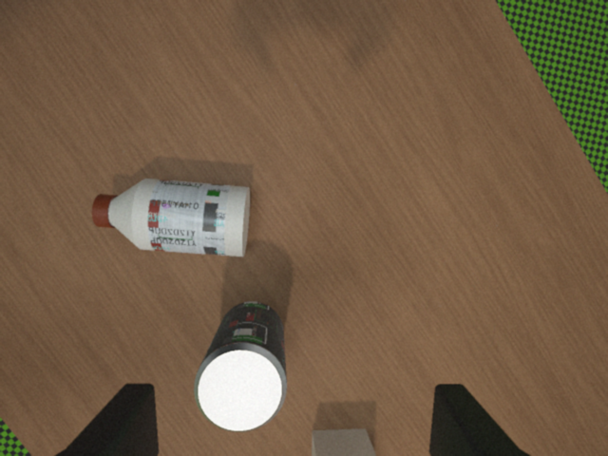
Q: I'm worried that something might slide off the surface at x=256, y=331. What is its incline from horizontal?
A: approximately 90°
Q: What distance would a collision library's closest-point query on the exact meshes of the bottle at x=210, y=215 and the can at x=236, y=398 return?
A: approximately 5.0 cm
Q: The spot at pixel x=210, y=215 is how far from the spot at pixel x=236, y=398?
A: approximately 14.3 cm
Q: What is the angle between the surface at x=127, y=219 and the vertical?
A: approximately 53°
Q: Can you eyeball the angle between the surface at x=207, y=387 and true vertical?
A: approximately 90°
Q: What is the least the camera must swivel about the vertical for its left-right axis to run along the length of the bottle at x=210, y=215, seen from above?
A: approximately 5°
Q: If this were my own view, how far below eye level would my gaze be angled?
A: approximately 85°
